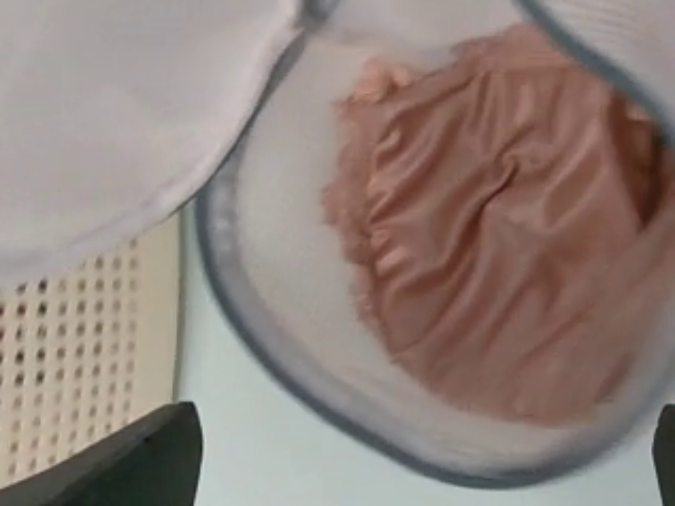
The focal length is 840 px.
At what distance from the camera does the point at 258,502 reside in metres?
0.429

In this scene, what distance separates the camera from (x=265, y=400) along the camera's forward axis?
42.7 cm

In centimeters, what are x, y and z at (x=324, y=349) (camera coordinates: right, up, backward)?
(-0.4, -3.2, -27.1)

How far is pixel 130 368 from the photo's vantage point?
42.9cm

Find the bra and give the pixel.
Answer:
(488, 239)

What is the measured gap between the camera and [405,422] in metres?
0.251

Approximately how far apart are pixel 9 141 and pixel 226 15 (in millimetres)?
71

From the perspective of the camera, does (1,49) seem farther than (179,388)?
No

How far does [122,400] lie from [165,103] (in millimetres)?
219

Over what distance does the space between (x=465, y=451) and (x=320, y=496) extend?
0.184m

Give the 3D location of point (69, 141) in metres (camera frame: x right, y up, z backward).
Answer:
(-0.071, 0.029, -0.236)

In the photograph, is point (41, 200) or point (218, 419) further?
point (218, 419)

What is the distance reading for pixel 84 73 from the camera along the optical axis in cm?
23.9

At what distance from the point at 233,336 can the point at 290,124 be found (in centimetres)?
18.3

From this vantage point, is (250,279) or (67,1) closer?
(67,1)

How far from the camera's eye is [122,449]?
12.1 centimetres

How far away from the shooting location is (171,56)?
0.249 meters

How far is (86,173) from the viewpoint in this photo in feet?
0.775
